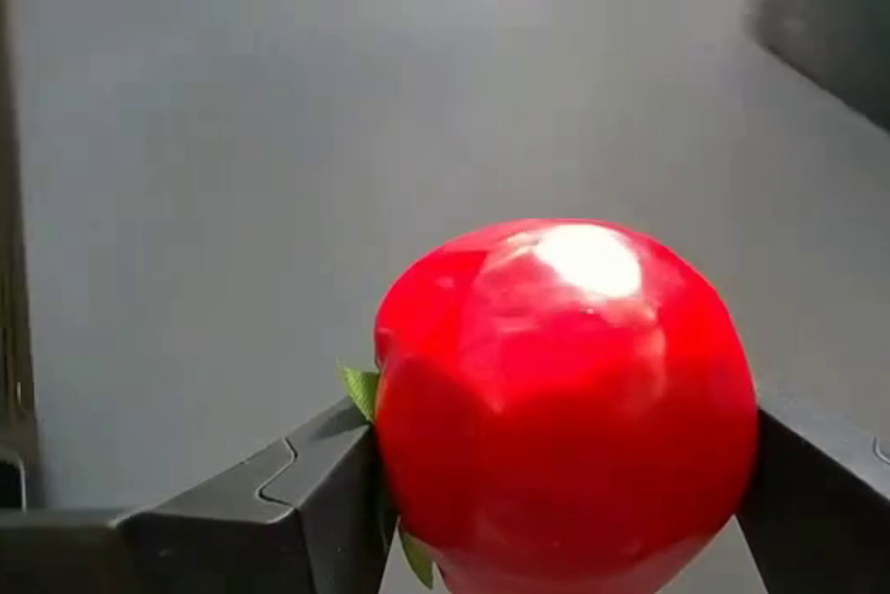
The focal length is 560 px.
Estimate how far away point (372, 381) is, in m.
0.086
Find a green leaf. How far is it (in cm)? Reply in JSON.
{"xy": [364, 391], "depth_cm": 8.6}
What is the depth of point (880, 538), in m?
0.061
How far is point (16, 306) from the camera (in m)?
0.234
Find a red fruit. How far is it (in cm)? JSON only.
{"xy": [568, 419], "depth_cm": 7.0}
